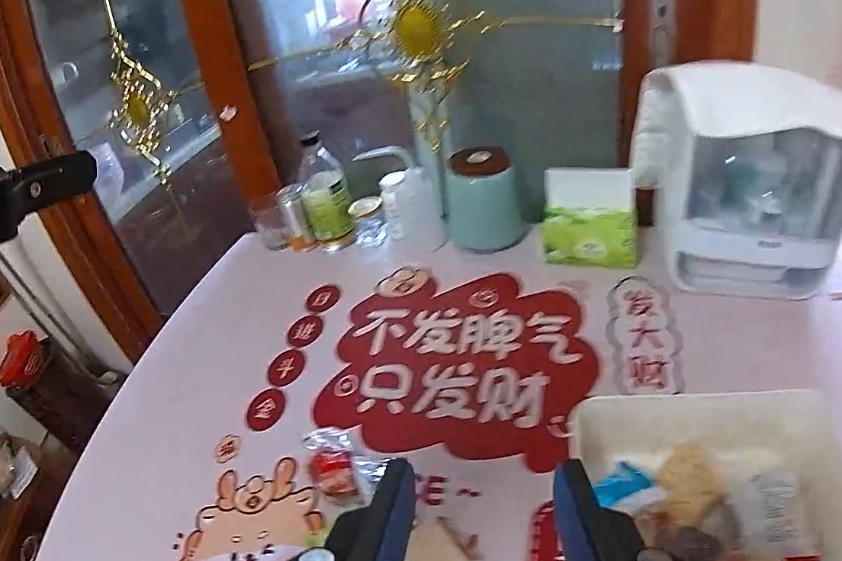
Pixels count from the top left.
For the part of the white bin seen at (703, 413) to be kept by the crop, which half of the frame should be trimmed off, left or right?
left
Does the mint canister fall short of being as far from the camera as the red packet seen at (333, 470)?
no
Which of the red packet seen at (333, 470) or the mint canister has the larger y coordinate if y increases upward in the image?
the mint canister
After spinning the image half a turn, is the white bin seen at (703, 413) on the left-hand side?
yes
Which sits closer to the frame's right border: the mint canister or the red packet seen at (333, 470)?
the mint canister
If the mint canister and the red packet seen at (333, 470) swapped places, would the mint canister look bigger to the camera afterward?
yes
